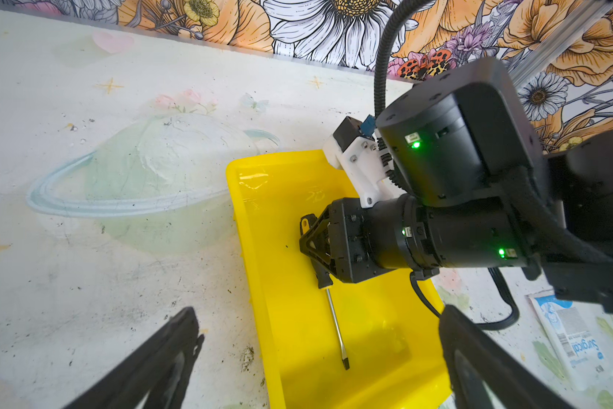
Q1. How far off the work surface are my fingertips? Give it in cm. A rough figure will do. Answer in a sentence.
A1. To bring its tips level with the work surface, the hand must descend 19 centimeters.

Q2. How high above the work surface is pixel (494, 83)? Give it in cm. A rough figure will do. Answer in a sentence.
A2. Relative to the work surface, the height of pixel (494, 83) is 25 centimeters.

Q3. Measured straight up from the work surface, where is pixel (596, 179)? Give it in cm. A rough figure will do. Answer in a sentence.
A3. Measured up from the work surface, pixel (596, 179) is at 24 centimeters.

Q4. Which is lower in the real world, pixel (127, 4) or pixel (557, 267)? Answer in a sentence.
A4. The one that's lower is pixel (127, 4).

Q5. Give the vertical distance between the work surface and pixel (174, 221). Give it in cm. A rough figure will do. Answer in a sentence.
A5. Pixel (174, 221) is 0 centimeters above the work surface.

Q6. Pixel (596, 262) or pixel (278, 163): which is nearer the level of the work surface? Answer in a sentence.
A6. Of pixel (596, 262) and pixel (278, 163), pixel (278, 163) is lower.

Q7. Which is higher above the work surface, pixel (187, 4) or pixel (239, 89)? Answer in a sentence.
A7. The one that's higher is pixel (187, 4).

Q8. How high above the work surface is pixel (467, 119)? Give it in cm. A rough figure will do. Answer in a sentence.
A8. Relative to the work surface, the height of pixel (467, 119) is 23 centimeters.

